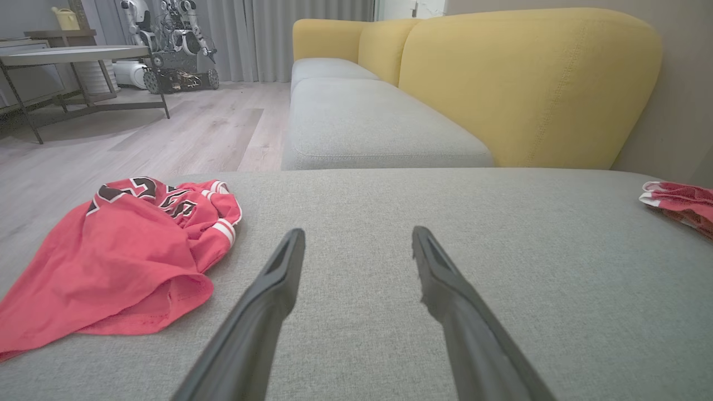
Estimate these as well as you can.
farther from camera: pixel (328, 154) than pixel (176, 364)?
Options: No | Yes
Yes

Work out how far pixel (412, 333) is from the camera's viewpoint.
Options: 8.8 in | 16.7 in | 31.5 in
8.8 in

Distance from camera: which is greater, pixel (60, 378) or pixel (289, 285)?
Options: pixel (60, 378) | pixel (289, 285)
pixel (60, 378)

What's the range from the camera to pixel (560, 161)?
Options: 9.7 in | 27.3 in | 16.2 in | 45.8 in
27.3 in

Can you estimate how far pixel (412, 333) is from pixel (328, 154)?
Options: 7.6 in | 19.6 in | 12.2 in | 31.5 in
19.6 in

